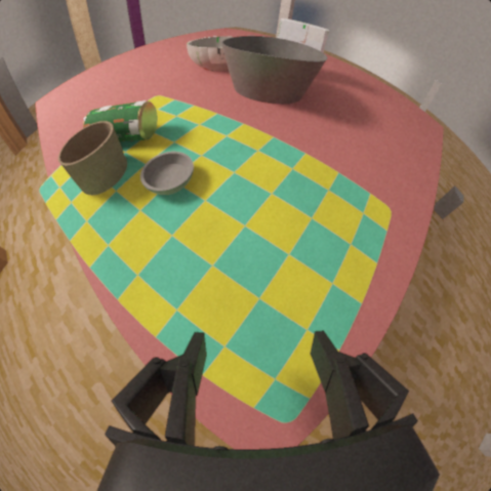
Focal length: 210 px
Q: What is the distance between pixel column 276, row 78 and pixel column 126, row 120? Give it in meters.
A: 0.264 m
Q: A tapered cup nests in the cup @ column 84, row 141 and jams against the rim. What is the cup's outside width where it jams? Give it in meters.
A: 0.084 m
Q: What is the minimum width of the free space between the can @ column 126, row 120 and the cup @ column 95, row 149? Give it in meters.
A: 0.010 m
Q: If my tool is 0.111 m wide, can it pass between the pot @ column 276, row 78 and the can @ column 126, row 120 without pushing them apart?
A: yep
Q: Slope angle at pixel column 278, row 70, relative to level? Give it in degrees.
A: 76 degrees
